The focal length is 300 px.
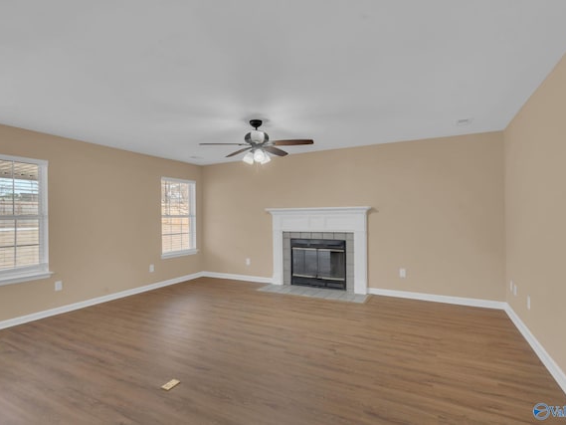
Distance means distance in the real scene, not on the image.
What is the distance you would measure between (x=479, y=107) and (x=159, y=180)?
16.7 feet

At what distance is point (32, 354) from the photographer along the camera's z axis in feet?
9.45

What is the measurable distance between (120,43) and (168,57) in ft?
1.02

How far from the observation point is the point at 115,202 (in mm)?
4895

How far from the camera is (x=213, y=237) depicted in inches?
256

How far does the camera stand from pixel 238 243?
6212mm

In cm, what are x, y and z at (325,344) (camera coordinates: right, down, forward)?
(44, 136, 313)

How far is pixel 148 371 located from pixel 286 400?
1.24 m

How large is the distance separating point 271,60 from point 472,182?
3.58 metres

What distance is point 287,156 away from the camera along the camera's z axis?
5688mm

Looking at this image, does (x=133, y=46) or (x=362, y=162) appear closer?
(x=133, y=46)

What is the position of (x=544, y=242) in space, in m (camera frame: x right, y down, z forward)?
(2.28, 0.26, 2.70)

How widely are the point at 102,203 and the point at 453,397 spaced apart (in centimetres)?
500

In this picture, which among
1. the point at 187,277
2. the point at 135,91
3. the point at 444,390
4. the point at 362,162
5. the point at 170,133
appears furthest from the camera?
the point at 187,277

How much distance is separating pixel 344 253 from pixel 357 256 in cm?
24

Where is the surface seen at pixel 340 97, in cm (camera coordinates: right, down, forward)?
(55, -112, 294)

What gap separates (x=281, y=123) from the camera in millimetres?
3735

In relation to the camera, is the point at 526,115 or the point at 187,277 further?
the point at 187,277

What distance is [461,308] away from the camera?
431 cm

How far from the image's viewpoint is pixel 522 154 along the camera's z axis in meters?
3.34

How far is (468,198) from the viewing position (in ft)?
14.5

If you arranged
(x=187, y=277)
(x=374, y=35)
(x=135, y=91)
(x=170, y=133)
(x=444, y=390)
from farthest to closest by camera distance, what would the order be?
(x=187, y=277) > (x=170, y=133) > (x=135, y=91) > (x=444, y=390) > (x=374, y=35)
